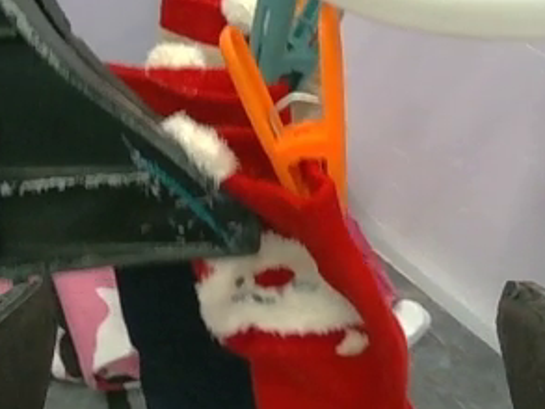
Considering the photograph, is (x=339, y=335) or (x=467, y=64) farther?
(x=467, y=64)

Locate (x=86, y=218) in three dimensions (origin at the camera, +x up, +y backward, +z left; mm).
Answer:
(-4, -210, 48)

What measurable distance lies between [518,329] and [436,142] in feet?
1.835

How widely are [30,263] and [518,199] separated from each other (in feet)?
1.635

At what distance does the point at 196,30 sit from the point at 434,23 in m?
0.134

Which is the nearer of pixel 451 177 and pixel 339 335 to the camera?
pixel 339 335

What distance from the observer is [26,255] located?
0.685ft

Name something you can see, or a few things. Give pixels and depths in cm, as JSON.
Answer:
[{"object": "red sock", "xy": [319, 408], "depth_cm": 24.2}]

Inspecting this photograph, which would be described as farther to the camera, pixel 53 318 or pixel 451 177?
pixel 451 177

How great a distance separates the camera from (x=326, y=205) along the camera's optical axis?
198 mm

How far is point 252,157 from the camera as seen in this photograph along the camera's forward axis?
0.216 metres

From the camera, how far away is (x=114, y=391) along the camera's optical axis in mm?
592

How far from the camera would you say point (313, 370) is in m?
0.233

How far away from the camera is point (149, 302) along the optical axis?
0.975 feet

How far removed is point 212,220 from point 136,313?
0.342 ft

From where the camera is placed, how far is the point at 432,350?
25.93 inches

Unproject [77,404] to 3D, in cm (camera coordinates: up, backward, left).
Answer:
(-14.5, -58.4, 14.1)

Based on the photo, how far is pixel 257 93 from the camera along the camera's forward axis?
0.204 meters
